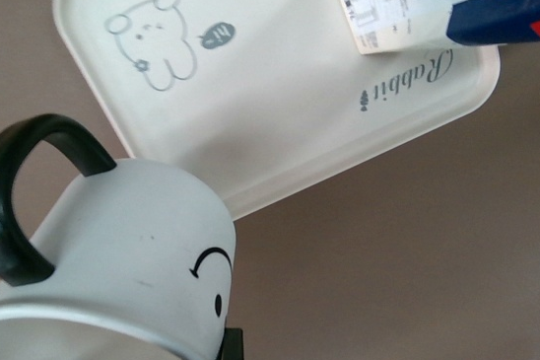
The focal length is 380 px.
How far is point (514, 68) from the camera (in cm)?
32.3
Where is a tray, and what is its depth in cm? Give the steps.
Location: (227, 74)
Edges: (93, 90), (492, 90)
Size in the image = 492 - 93 = 399 px
Physical size: about 32.8 cm
Distance from the camera = focal length * physical size / size in the image = 380 * 32.8 / 399 = 31.2 cm
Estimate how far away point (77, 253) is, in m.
0.112
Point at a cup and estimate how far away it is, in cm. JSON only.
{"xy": [115, 291], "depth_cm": 10.4}
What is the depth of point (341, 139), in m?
0.329
